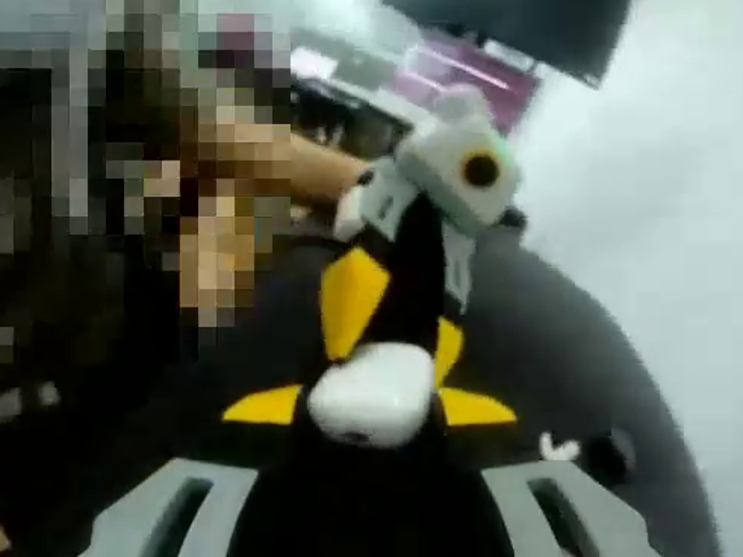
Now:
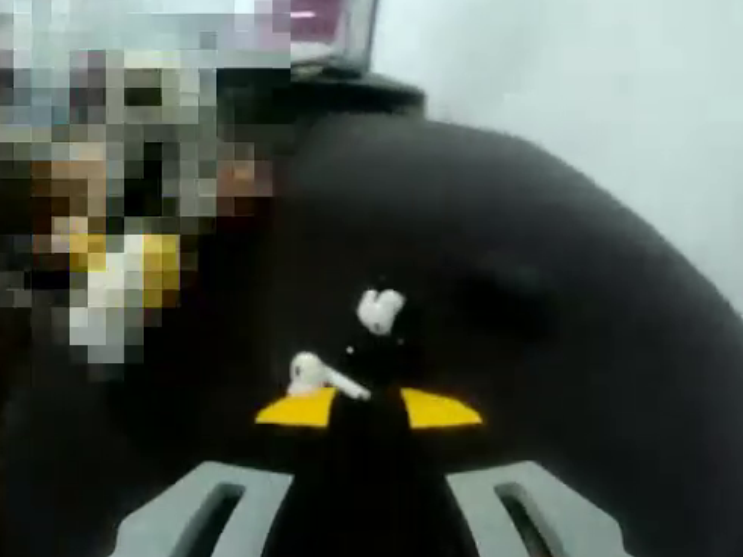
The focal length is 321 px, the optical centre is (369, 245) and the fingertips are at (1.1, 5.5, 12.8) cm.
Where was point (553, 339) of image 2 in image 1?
[626, 487]
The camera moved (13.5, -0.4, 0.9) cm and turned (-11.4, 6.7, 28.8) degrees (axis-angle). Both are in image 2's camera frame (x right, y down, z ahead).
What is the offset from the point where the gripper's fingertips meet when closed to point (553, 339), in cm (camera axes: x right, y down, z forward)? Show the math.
In image 1: (626, 487)
Lens distortion: too large to triangulate
Depth by eye ≈ 15.9 cm
Right of the camera ≈ 10.7 cm
Down from the camera ≈ 5.5 cm
Offset = (right, down, depth) − fingertips = (10.7, 5.5, 15.9) − (1.1, 5.5, 12.8) = (9.6, 0.0, 3.1) cm
Is that point where the fingertips would close? no
